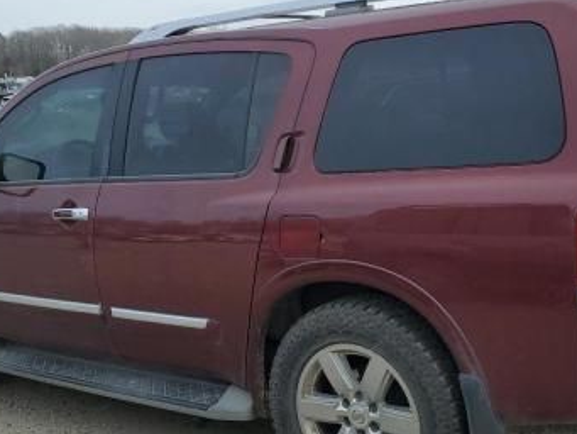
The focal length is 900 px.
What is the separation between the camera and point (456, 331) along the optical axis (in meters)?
2.90

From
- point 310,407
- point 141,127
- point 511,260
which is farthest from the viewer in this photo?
point 141,127

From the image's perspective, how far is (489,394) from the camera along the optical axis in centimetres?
287

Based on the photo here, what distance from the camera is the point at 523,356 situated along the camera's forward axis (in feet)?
9.15

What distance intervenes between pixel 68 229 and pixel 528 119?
2.15m

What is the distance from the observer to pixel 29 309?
430cm

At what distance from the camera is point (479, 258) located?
282cm

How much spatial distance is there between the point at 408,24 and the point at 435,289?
94cm

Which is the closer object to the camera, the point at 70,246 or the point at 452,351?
the point at 452,351

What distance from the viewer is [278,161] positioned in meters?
3.37

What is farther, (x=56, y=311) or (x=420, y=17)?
(x=56, y=311)

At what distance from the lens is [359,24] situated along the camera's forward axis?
3.31 metres

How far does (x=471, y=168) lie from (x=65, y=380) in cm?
222

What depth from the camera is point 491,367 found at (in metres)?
2.85

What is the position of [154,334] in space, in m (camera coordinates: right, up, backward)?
(-0.56, -0.49, -3.77)

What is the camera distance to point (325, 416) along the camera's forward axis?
128 inches

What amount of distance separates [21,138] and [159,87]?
98cm

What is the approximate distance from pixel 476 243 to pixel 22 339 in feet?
8.34

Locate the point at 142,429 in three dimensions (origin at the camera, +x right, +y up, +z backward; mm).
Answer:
(-695, -1016, -4296)

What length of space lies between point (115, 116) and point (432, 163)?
5.42ft

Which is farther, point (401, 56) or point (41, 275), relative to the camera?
point (41, 275)

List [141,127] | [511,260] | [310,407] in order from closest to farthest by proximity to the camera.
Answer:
[511,260], [310,407], [141,127]

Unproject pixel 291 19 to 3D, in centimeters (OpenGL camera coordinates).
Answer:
(2, 82, -377)
